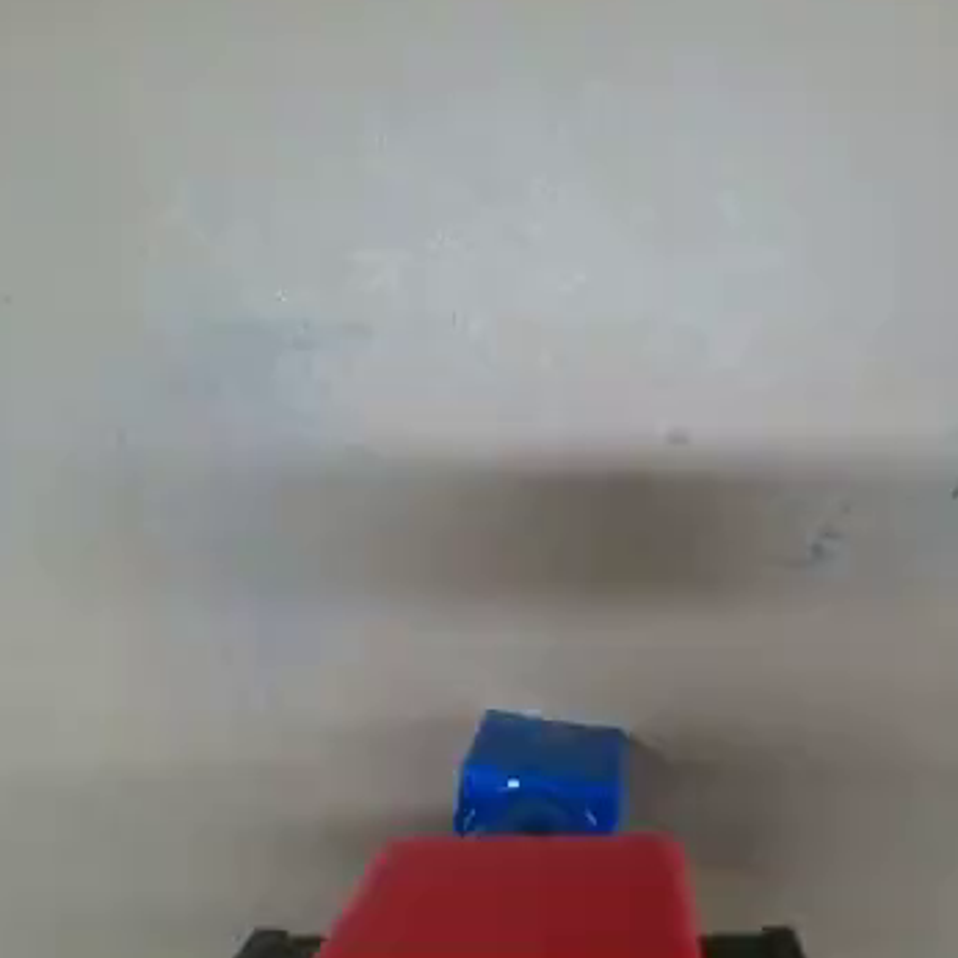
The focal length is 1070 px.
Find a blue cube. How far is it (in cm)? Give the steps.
Position in the image: (539, 774)
Endpoints: (463, 770), (623, 782)
Apparent size = √((623 - 463)² + (782 - 770)²) = 160 px
Real size ≈ 3.1 cm
Depth = focal length · real size / apparent size = 1070 · 3.1 / 160 = 20.7 cm
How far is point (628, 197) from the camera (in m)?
0.209
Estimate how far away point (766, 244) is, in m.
0.211
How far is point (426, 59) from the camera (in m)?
0.205
